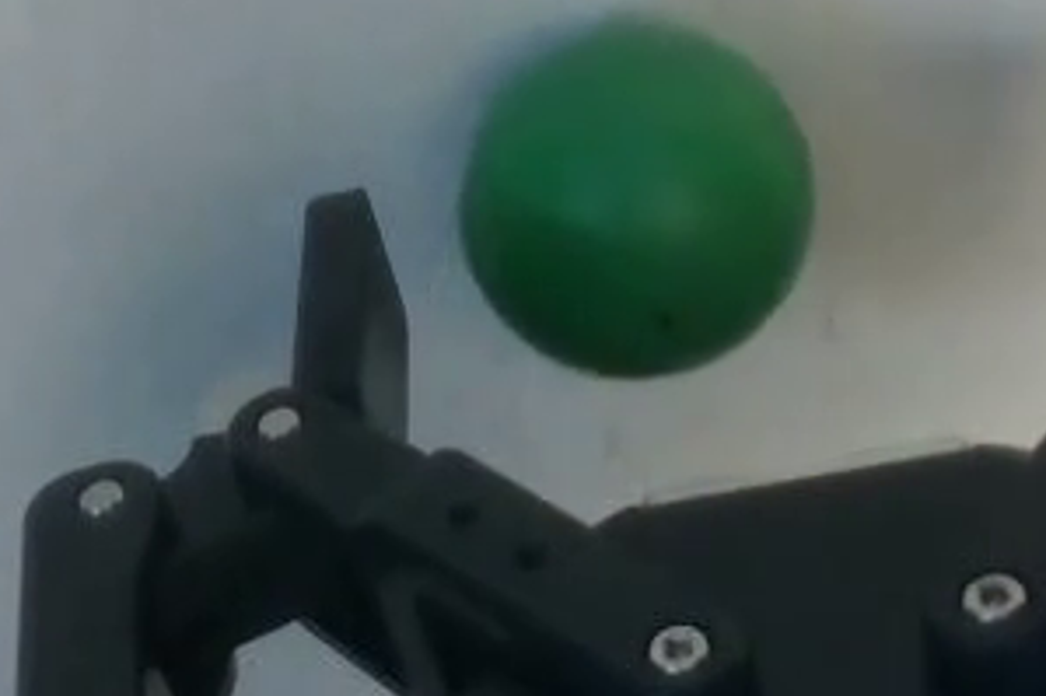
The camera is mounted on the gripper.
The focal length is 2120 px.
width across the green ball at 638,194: 4.2 cm
